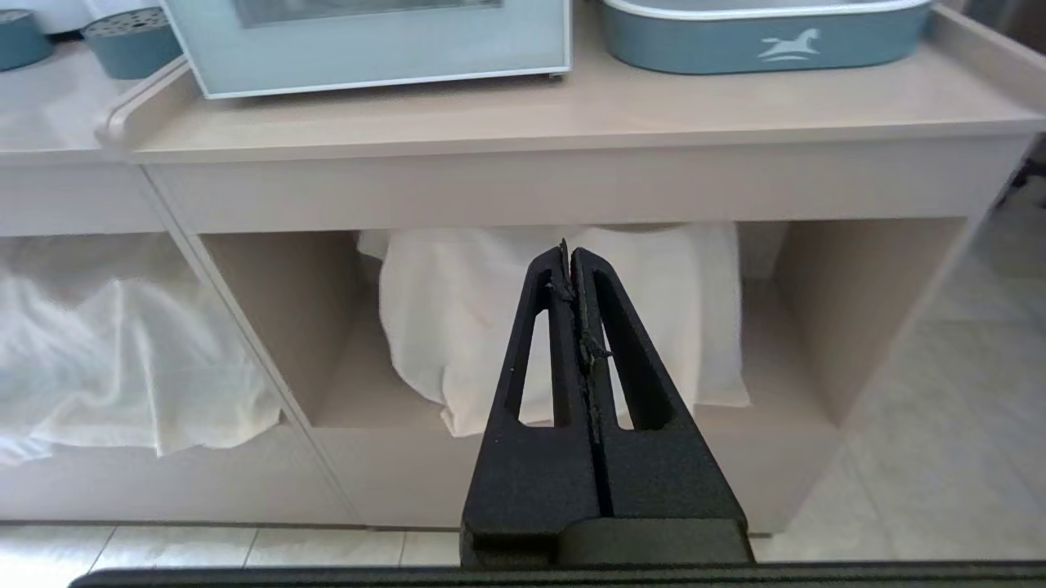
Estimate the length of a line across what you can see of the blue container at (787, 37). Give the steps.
Real size: about 31.9 cm
Endpoints: (605, 37), (921, 37)
Size in pixels = 921 - 605 = 316 px
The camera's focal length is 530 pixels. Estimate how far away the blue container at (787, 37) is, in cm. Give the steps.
Distance = focal length * real size / size in pixels = 530 * 31.9 / 316 = 53.5 cm
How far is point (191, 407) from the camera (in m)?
0.85
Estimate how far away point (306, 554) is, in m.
1.07
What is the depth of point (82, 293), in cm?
80.6
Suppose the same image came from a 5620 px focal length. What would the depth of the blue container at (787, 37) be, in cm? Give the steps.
Distance = focal length * real size / size in pixels = 5620 * 31.9 / 316 = 567.3 cm
